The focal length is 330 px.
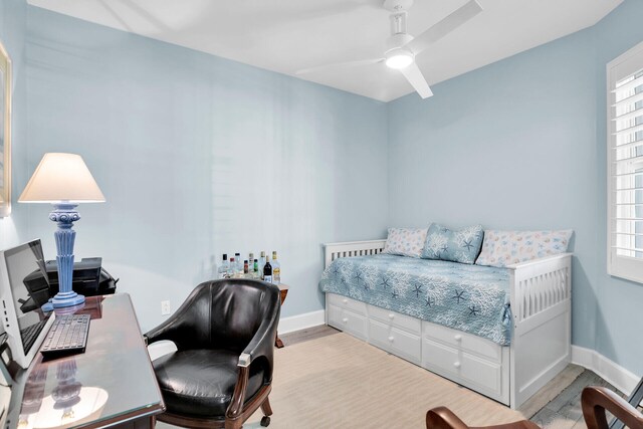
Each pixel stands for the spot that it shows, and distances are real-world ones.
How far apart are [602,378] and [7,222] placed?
3.92 metres

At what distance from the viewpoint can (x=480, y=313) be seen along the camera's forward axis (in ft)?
7.25

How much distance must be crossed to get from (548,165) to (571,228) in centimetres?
56

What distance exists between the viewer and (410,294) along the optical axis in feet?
8.80

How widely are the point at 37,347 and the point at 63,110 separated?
197 centimetres

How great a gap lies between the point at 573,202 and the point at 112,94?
3745mm

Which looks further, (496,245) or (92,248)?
(496,245)

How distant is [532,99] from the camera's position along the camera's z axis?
9.66ft

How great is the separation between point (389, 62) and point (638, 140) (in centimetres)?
179

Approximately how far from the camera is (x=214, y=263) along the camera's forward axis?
3014mm

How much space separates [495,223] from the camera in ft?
10.6

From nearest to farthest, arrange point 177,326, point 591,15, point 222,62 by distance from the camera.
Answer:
point 177,326
point 591,15
point 222,62

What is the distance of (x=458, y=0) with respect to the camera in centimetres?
222

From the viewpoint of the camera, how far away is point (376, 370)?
2594 mm

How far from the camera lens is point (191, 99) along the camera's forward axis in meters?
2.90

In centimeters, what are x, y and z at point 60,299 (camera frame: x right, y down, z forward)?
(-128, 42, 163)

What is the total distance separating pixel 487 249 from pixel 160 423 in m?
2.86

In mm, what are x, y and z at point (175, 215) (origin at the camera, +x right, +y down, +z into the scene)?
(-1242, 9, 2820)

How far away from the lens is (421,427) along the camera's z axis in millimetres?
1905

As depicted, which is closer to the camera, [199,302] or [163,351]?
[199,302]

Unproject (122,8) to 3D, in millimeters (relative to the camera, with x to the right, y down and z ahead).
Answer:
(-1391, -1436, 2314)

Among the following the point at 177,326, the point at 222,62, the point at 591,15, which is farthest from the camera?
the point at 222,62
